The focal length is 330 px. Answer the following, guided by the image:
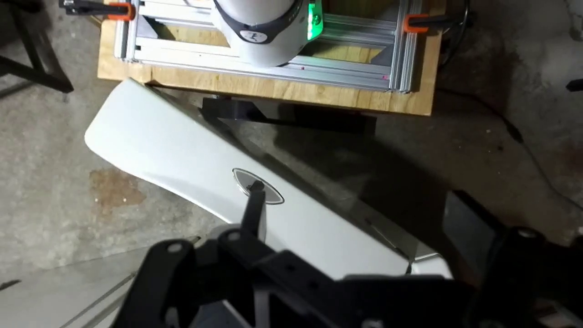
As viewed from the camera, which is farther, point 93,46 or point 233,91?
point 93,46

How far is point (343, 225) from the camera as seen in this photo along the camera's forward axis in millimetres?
555

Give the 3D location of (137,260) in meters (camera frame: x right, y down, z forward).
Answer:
(-0.544, 0.332, 1.170)

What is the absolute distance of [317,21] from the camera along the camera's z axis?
0.53 metres

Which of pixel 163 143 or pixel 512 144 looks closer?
pixel 163 143

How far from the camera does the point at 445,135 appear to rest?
4.579 ft

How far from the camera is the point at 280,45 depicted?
1.626ft

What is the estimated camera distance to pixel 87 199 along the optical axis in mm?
1439

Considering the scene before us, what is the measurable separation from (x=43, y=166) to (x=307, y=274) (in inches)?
67.90

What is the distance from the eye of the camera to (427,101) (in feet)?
1.99

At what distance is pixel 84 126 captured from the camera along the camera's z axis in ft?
4.67

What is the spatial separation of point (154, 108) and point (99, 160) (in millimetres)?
1073

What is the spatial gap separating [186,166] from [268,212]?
0.15 m

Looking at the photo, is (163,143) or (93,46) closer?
(163,143)

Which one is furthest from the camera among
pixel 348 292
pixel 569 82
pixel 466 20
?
pixel 569 82

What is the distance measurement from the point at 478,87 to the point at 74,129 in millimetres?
1705

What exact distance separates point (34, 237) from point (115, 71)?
124.7 centimetres

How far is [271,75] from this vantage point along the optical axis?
1.941 ft

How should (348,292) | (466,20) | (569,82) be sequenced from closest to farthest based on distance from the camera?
1. (348,292)
2. (466,20)
3. (569,82)

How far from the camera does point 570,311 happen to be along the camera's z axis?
11.2 cm

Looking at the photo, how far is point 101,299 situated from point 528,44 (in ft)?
5.69

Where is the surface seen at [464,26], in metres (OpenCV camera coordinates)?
(0.267, -0.217, 0.521)

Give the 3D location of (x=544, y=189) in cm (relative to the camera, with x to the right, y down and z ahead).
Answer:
(105.1, 9.8, 140.3)
